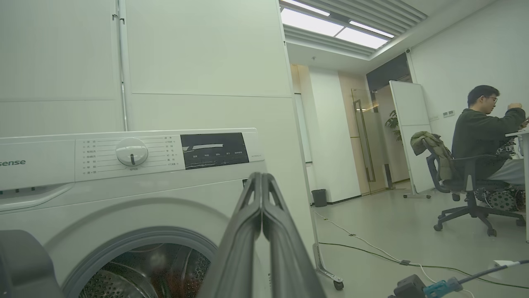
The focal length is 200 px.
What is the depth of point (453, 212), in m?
1.773
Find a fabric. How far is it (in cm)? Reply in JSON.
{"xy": [432, 139], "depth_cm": 163.1}
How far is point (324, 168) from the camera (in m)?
3.387
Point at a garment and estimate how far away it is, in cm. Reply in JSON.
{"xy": [480, 131], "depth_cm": 149.8}
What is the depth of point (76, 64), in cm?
64.4
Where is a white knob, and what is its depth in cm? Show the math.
Location: (131, 149)
Edges: (132, 138), (132, 165)
Size in the image = 165 - 138 = 27 px
Real size ≈ 5.3 cm
Distance from the camera = focal length × real size / size in the image = 200 × 5.3 / 27 = 39.3 cm
